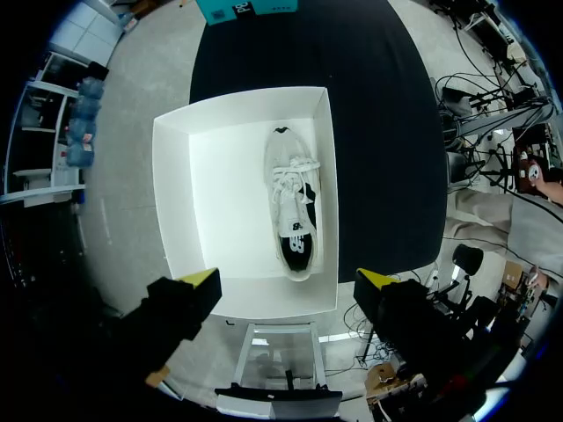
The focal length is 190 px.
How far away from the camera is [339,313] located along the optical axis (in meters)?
1.283

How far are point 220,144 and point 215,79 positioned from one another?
7.45 inches

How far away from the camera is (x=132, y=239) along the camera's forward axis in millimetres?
1261

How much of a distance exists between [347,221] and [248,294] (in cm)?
27.6

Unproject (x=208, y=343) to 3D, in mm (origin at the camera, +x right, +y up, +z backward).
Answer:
(-813, -1431, -1433)

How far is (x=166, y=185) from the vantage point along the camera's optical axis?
0.301 m

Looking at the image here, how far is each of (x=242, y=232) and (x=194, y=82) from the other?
42.2 centimetres

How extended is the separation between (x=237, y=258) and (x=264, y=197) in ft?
0.530

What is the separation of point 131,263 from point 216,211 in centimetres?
171.8

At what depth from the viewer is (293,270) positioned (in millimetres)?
322

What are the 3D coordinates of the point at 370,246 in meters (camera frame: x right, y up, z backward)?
(0.210, -0.097, -0.415)

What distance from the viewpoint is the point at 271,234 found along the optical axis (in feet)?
1.353

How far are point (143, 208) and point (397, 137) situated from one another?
169.3cm

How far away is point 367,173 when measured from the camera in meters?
0.392

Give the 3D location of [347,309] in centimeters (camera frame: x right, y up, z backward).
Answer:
(50.5, -82.3, -127.7)

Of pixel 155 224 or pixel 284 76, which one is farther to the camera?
pixel 155 224

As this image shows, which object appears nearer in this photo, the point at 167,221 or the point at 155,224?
the point at 167,221

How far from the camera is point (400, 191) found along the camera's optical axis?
1.296ft

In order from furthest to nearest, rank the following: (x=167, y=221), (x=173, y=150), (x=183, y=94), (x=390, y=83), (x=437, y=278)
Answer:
(x=437, y=278) → (x=183, y=94) → (x=390, y=83) → (x=173, y=150) → (x=167, y=221)

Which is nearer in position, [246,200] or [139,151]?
[246,200]

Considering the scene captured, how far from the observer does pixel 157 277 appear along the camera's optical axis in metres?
1.304

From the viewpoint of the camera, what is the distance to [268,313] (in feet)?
1.002

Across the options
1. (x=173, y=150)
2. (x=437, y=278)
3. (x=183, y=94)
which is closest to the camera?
(x=173, y=150)
